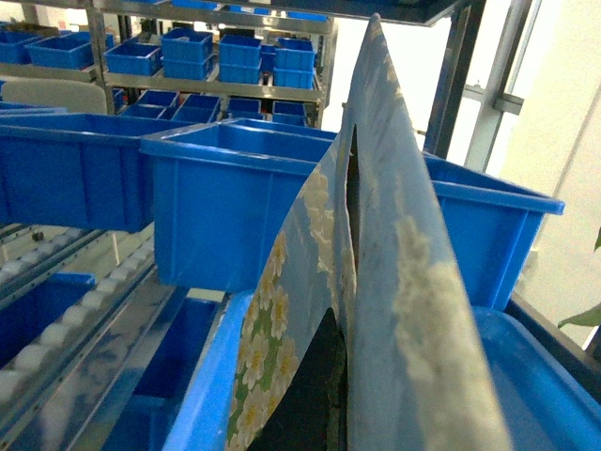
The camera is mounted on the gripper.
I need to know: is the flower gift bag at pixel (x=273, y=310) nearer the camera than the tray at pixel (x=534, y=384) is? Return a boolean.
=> True
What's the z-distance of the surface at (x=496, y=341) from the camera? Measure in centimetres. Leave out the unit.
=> 46.4
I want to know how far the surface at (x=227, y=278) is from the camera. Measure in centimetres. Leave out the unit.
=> 42.0
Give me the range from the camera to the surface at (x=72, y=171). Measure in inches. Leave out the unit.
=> 23.1
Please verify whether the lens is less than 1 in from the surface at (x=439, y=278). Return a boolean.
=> False
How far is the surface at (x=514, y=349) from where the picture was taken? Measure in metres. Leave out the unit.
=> 0.441
